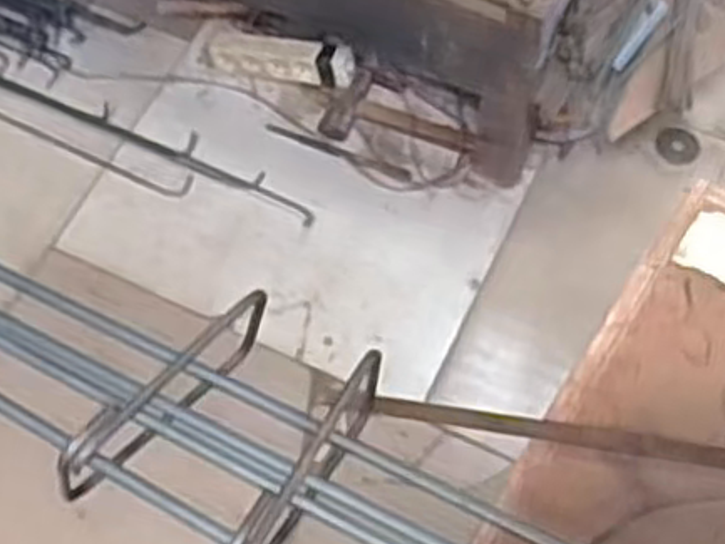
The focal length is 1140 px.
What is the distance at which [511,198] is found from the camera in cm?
172.9

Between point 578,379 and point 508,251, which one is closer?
point 578,379

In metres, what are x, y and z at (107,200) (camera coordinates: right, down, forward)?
(-0.390, -0.111, 1.740)

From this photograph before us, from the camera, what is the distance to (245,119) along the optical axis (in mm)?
1783

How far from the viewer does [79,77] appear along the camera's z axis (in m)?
1.840

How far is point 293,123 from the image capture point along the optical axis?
177.3 cm

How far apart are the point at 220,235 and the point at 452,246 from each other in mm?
350

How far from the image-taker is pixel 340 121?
1.751 meters

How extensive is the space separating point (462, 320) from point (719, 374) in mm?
990

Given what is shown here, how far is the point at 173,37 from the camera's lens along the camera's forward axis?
6.132 ft

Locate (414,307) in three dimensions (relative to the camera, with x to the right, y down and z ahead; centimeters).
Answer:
(7.4, 5.0, 162.5)

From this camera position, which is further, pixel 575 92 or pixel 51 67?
pixel 51 67

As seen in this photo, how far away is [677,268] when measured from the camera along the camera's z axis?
66.9cm

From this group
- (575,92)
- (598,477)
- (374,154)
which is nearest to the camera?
(598,477)

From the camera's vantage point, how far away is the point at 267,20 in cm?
187.9

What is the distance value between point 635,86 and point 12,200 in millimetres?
947

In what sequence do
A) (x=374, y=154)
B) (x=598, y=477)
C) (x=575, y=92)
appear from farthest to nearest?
(x=374, y=154), (x=575, y=92), (x=598, y=477)

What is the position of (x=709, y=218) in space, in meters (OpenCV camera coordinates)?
(0.206, -0.032, 0.679)

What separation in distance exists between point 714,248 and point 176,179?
1197 millimetres

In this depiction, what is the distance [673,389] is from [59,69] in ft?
4.767

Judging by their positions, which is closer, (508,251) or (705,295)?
(705,295)

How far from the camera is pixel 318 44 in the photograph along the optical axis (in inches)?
70.22

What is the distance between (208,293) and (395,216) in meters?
0.304
